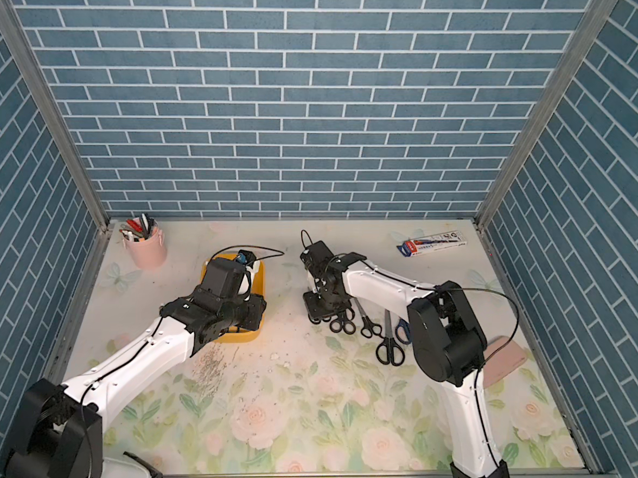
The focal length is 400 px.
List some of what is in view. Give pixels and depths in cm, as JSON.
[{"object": "blue white toothpaste box", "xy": [437, 241], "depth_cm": 116.2}, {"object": "pink metal pen holder", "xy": [150, 254], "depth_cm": 109.2}]
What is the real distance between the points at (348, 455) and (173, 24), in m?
0.964
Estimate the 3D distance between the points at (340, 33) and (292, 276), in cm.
59.6
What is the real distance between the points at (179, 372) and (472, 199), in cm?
98.2
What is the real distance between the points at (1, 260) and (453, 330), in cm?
86.2
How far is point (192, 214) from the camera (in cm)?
126.8
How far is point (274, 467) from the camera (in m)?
0.798
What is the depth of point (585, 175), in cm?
86.7
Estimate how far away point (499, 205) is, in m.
1.201
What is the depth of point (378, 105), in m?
0.981
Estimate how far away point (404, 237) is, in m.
1.200
